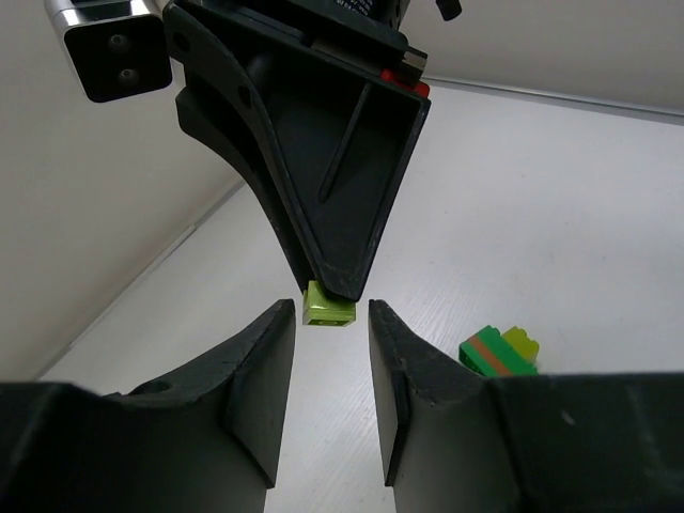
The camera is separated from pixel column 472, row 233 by 21.0 inches.
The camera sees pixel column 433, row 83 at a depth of 30.5 inches.
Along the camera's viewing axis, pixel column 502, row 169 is 23.5 inches out.
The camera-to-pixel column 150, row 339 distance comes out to 20.7 inches.
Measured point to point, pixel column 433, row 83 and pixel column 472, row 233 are 15.1 inches apart.
